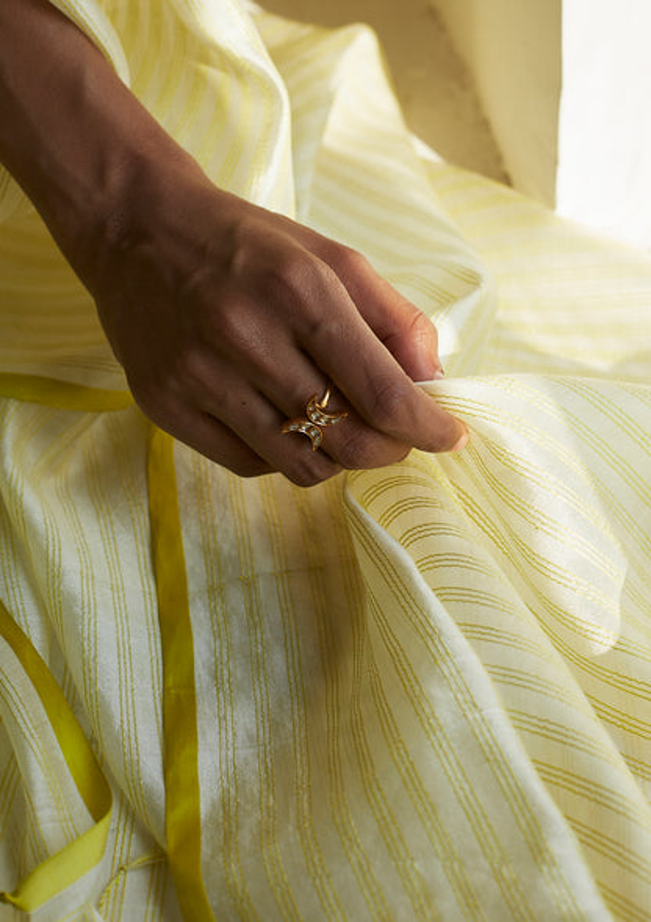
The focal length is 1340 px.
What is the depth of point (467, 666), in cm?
42.8
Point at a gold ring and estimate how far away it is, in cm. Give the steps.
Location: (315, 420)
Endpoints: (285, 434), (330, 393)
Span in the image = √((330 − 285)² + (434 − 393)²) = 61 px
True span ≈ 2.1 cm
Depth = focal length × true span / span in the image = 1340 × 2.1 / 61 = 46.1 cm
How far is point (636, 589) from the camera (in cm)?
48.0
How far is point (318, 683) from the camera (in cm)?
49.7
